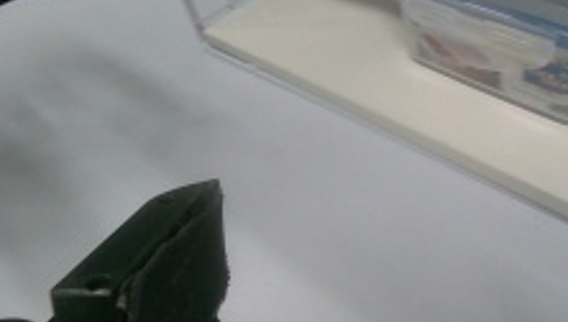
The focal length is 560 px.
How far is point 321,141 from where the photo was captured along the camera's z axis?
0.295m

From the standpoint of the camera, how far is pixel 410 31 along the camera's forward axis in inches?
11.25

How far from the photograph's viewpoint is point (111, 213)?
29.4 cm

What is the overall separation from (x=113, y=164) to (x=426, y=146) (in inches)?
6.73

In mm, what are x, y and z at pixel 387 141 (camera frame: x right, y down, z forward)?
(54, -10, 282)

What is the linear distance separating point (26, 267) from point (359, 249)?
15.8 cm

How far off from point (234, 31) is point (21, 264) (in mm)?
185

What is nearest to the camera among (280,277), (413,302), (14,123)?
(413,302)

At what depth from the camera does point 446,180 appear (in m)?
0.253

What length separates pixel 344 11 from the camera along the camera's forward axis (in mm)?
361

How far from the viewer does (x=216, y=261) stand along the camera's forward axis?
0.298ft

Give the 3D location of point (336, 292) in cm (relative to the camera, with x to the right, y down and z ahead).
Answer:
(2.2, 5.4, 22.4)

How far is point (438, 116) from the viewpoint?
0.267 m

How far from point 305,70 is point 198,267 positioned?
0.820 feet

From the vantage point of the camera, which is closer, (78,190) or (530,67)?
(530,67)

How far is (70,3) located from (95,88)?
0.475 feet

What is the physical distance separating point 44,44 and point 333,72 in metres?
0.248

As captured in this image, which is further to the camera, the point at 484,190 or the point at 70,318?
the point at 484,190

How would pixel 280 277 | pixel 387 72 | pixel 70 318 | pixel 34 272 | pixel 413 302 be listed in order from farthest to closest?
pixel 387 72, pixel 34 272, pixel 280 277, pixel 413 302, pixel 70 318

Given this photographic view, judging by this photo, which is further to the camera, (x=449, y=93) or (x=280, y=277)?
(x=449, y=93)

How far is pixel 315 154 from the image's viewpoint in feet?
0.946

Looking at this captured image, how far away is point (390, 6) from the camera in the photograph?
0.352 meters

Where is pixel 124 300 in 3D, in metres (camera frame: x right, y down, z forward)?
(-0.018, 0.016, 0.067)
